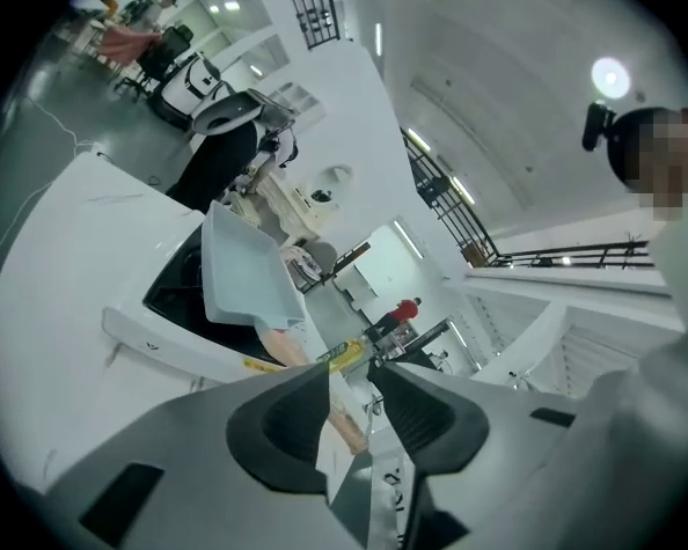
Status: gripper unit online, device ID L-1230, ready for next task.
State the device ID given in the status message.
L-1230
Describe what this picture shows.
A tilted wide-angle view from a gripper shows its dark jaws near a white surface with a pale plastic tray, in a large bright white hall with people and furniture in the background.
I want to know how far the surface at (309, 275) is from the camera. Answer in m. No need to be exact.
About 1.8 m
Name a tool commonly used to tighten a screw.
A screwdriver
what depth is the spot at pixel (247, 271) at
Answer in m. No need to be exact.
About 0.3 m
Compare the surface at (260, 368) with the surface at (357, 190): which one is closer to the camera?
The surface at (260, 368)
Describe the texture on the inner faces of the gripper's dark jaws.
Fine ridges
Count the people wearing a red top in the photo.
There is one person wearing a red top.
